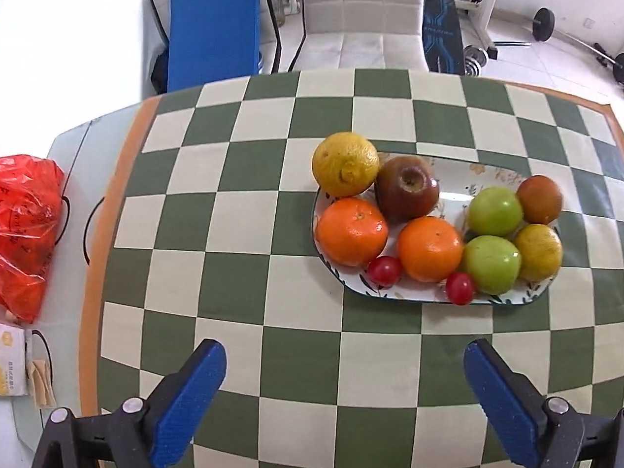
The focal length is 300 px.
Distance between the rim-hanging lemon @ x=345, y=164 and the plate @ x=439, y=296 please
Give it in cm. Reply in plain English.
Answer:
The vector from the rim-hanging lemon @ x=345, y=164 to the plate @ x=439, y=296 has a length of 14.6 cm.
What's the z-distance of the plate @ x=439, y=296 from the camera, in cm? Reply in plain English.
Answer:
From the lens, the plate @ x=439, y=296 is about 26.8 cm away.
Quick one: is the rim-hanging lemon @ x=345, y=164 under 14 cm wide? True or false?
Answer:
true
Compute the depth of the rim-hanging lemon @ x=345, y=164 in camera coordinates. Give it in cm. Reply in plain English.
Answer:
The rim-hanging lemon @ x=345, y=164 has a depth from the camera of 24.7 cm.
